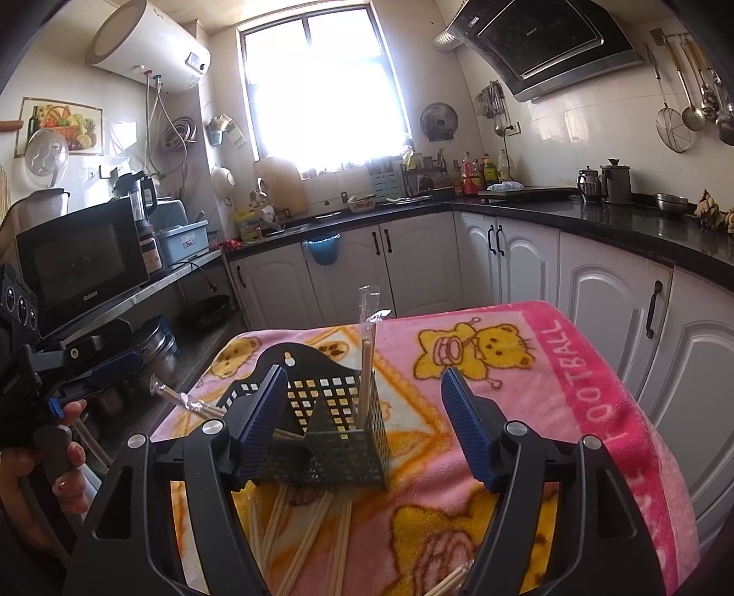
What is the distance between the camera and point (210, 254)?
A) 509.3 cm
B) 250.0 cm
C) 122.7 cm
C
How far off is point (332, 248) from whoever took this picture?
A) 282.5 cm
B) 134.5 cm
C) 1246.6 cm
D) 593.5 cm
B
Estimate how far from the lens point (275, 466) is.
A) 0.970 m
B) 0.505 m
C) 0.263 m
C
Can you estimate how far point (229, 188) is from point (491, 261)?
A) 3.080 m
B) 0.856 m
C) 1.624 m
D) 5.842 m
C
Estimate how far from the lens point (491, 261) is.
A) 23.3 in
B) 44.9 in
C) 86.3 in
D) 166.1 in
B
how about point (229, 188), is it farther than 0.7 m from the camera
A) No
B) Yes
B
